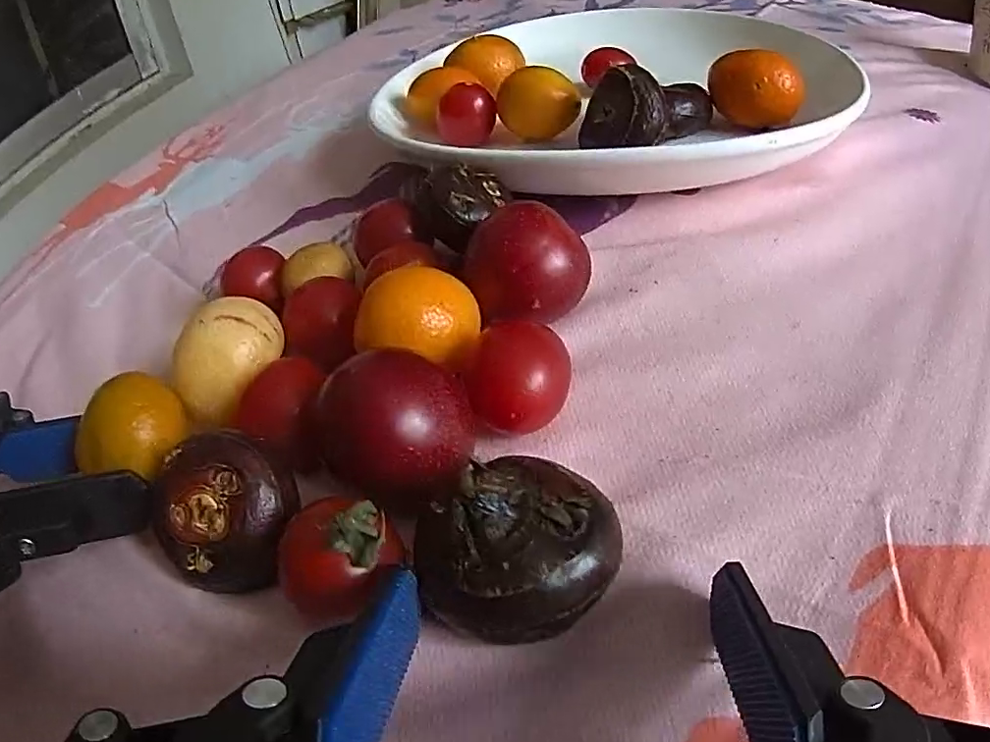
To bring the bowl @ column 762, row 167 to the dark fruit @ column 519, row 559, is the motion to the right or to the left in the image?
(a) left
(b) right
a
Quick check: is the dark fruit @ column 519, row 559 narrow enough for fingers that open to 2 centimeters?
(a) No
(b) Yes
a
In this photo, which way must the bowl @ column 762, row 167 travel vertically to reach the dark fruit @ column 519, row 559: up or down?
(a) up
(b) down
b
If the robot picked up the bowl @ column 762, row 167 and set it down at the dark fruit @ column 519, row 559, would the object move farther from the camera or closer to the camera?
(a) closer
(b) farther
a
